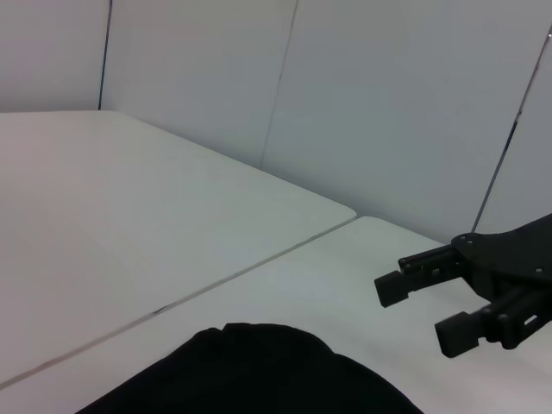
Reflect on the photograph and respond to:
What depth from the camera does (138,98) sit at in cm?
106.3

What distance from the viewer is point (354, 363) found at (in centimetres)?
43.6

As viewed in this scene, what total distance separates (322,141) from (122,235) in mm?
430

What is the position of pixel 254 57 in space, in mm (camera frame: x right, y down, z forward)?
(-29, -270, 929)

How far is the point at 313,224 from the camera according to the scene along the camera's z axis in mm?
758

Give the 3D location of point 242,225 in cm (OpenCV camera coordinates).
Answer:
(-3.6, 2.0, 69.3)

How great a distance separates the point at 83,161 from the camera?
2.550ft

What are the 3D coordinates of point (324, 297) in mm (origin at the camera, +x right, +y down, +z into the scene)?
(58, 94, 559)

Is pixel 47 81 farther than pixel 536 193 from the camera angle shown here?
Yes

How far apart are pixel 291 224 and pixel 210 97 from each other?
37.0 centimetres

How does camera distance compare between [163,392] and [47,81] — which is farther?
[47,81]

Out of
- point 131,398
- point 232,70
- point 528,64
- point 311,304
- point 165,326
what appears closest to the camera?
point 131,398

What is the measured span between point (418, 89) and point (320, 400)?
1.851 ft

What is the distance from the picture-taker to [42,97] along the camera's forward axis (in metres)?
0.995

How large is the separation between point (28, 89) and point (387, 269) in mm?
725

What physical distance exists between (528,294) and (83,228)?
0.446 m

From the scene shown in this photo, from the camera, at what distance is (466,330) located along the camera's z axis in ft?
1.065

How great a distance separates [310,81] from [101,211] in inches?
17.06

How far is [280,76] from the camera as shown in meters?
0.913

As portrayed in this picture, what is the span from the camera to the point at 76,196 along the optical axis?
25.80 inches

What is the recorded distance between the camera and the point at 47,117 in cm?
94.5

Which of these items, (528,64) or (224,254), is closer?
(224,254)

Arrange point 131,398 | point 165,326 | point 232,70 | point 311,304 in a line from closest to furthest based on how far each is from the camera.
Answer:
point 131,398, point 165,326, point 311,304, point 232,70
